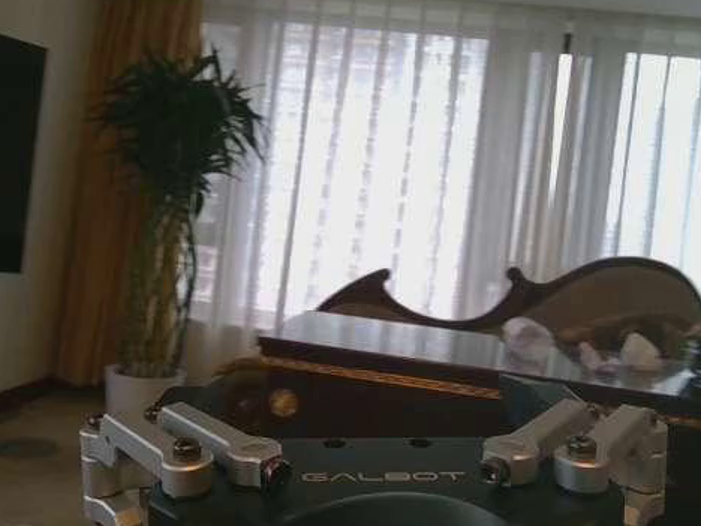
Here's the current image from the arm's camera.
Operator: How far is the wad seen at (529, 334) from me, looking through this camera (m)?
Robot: Somewhere near 1.02 m.
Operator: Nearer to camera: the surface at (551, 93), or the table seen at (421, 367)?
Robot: I'd say the table seen at (421, 367).
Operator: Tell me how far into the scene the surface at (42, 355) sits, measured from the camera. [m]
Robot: Its depth is about 3.04 m.
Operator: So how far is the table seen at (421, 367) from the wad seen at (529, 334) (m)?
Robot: ~0.22 m
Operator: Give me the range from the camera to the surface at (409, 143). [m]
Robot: Around 3.14 m.
